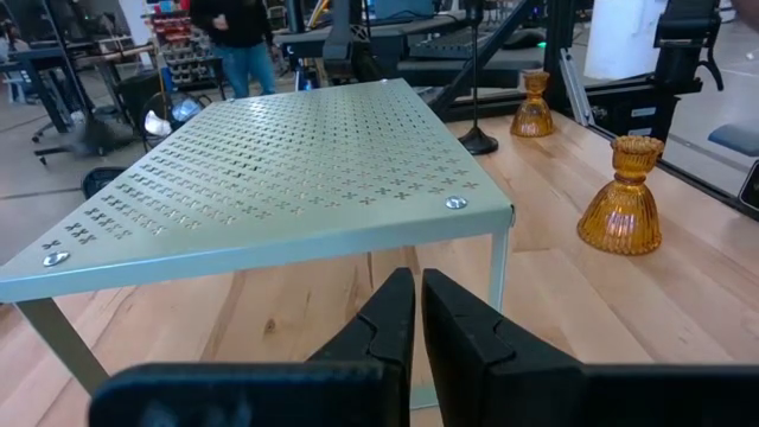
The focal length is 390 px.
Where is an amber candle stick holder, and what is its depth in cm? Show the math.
Position in the image: (618, 227)
Opposite edges: (619, 253), (622, 136)
Apparent size = √((622 − 619)² + (253 − 136)²) = 117 px
Physical size ≈ 10.2 cm
Distance from the camera = focal length × physical size / apparent size = 390 × 10.2 / 117 = 34.0 cm
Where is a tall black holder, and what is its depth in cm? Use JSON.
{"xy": [480, 144], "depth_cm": 57.7}
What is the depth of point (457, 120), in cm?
70.2
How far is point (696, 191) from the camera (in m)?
0.412
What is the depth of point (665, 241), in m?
0.349
